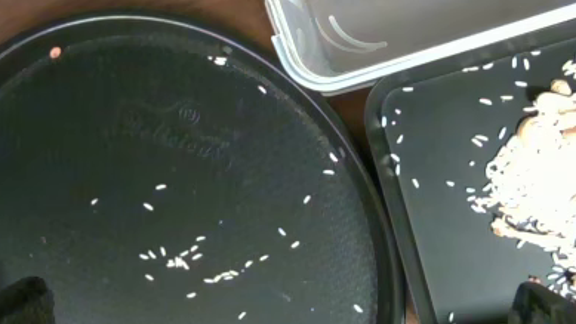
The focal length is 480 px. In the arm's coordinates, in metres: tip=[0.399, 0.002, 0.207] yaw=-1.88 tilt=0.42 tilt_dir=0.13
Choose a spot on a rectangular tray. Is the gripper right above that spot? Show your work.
Rectangular tray: at (379, 17)
Where the gripper would land: (342, 168)
Offset right in the image ≈ 0.021 m
Offset up in the image ≈ 0.092 m
Image right, in the arm's axes = (cos(yaw), sin(yaw)) = (cos(-1.88), sin(-1.88)) = (-0.304, -0.953)
Image up, in the arm's axes = (-sin(yaw), cos(yaw)) = (0.953, -0.304)
Move = offset right × image right + offset up × image up = 0.021 × (-0.304, -0.953) + 0.092 × (0.953, -0.304) = (0.081, -0.048) m
Target = tip + move = (0.399, 0.002) + (0.081, -0.048) = (0.480, -0.046) m
Length of the move = √(0.081² + (-0.048)²) = 0.094 m
Lined up (within 0.02 m)? 0.094 ≥ 0.02, so no
